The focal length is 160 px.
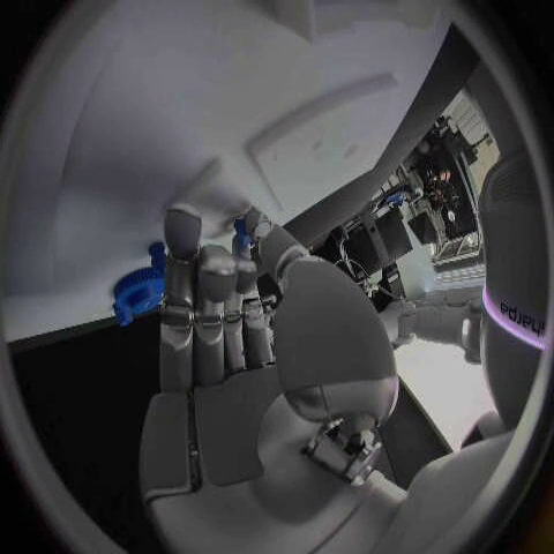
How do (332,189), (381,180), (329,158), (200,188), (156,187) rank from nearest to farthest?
(156,187) < (200,188) < (329,158) < (332,189) < (381,180)

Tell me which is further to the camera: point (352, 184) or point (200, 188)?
point (352, 184)

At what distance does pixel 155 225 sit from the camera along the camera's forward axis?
0.091 m

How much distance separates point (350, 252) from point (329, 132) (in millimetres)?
1201

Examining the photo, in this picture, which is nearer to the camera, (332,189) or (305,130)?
(305,130)

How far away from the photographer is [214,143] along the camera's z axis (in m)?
0.069

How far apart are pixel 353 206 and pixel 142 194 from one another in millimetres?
479

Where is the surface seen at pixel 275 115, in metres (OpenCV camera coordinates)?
(0.002, -0.072, 0.070)

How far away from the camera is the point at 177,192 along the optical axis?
3.22 inches

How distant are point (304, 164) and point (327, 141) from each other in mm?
25

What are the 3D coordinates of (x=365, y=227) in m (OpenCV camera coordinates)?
(0.706, -0.298, 1.045)

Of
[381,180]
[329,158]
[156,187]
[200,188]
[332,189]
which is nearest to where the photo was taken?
[156,187]

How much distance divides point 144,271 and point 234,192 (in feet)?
0.331

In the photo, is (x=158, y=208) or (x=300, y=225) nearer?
(x=158, y=208)

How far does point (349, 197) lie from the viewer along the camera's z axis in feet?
1.034

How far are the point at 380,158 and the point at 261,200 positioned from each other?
0.210 meters

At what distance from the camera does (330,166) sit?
0.137 meters

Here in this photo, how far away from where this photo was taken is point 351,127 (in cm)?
9.0

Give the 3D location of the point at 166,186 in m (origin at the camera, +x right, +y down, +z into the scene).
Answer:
(-0.061, -0.042, 0.073)

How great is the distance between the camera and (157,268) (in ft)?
0.339

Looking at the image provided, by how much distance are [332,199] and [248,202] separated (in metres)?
0.207

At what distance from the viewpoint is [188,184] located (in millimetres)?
82

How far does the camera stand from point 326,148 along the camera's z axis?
0.105m
